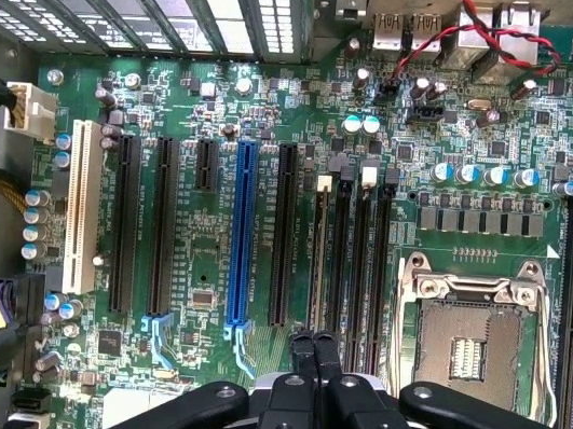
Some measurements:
Question: Estimate the distance between the camera and the thin strip at (319, 257). Roughly is fine.
Answer: About 8 in.

Question: What's the depth of the square metal-framed processor socket at (469, 343) in this frame? Roughly is fine.
Answer: Looks like 8 in.

Question: From where this photo was taken, how far away is the spot at (415, 36)? Roughly is fine.
Answer: 8 in from the camera.

Question: The spot at (49, 305) closer than 12 in to the lens? Write 1 for yes and 0 for no.
Answer: 1

